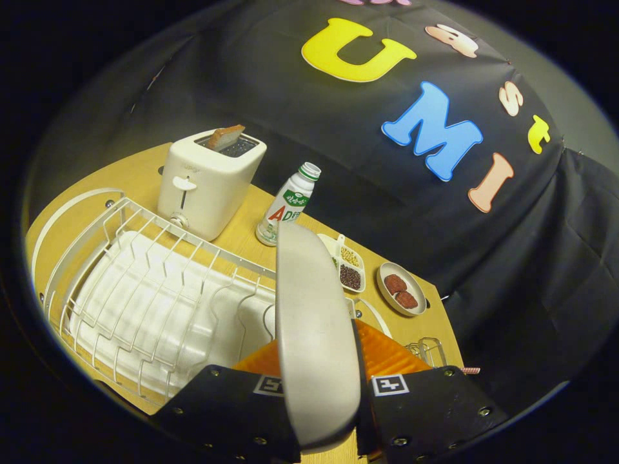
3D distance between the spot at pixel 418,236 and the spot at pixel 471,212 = 11 inches
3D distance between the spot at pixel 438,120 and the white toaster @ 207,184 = 29 inches
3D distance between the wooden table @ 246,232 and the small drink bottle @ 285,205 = 5 inches
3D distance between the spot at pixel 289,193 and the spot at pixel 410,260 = 29 inches
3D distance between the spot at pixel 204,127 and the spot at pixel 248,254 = 20 inches
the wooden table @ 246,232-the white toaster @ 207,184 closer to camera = the white toaster
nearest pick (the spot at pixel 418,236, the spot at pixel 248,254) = the spot at pixel 248,254
